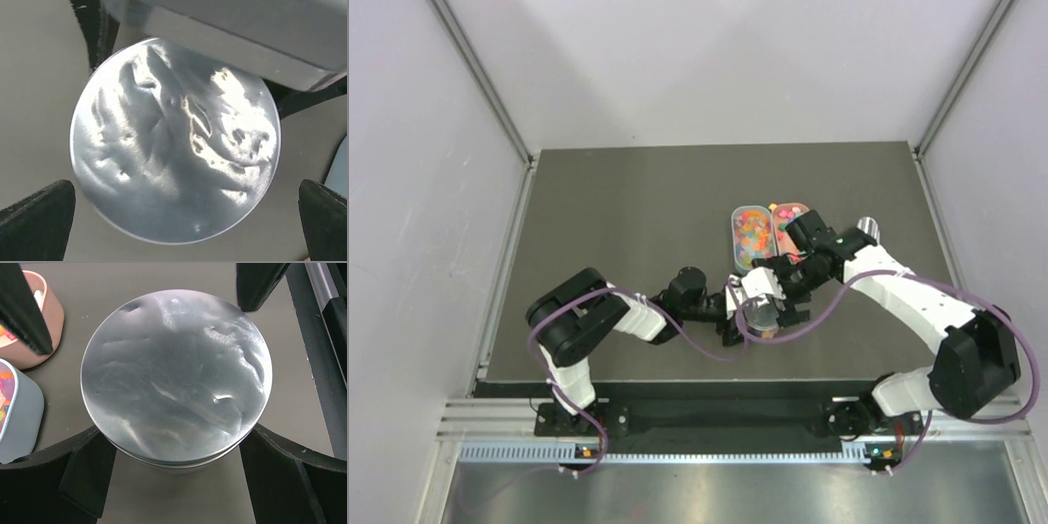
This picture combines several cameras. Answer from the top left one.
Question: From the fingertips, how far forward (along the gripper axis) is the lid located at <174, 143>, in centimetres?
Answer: Approximately 1.0 cm.

